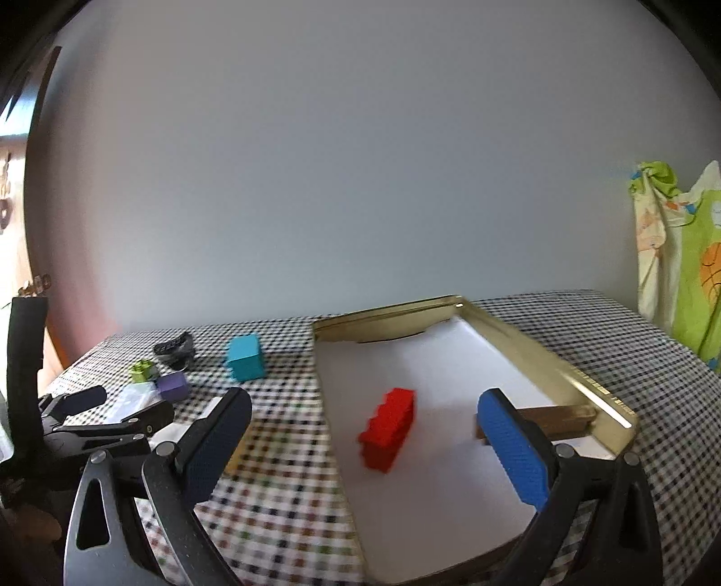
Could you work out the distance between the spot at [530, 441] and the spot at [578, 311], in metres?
The distance from the spot at [530, 441] to the spot at [578, 311] is 0.437 metres.

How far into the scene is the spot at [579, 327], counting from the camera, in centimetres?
The spot at [579, 327] has a depth from the camera of 31.9 centimetres.

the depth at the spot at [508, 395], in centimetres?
The spot at [508, 395] appears at a camera distance of 22.2 centimetres.

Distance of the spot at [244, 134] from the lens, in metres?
Seen from the camera, the spot at [244, 134] lies at a depth of 0.375 metres.

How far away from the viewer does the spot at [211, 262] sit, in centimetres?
Along the camera's viewing axis, the spot at [211, 262] is 46.0 centimetres out.

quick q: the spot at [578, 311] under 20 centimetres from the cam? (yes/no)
No

